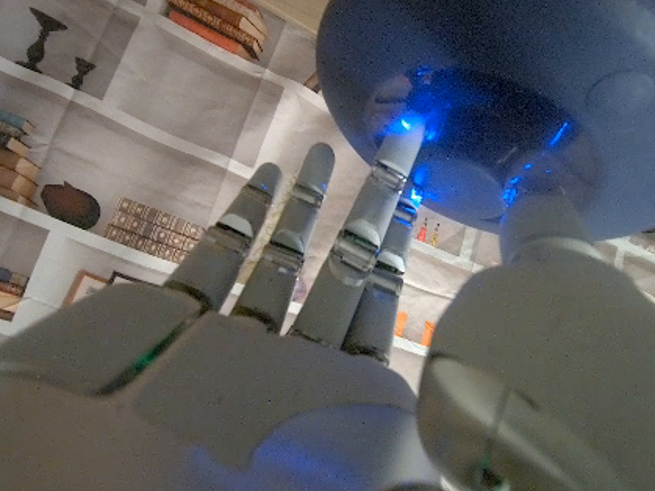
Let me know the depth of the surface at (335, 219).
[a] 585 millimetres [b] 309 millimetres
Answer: a
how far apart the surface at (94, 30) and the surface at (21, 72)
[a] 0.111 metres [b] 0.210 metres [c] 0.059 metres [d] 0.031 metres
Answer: a
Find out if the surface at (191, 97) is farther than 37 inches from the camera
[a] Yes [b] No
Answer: b
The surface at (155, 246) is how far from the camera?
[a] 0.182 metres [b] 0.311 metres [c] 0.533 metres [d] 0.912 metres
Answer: c
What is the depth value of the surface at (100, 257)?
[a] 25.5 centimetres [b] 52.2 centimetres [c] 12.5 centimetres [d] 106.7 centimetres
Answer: b
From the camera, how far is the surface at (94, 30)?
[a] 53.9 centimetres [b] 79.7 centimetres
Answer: a
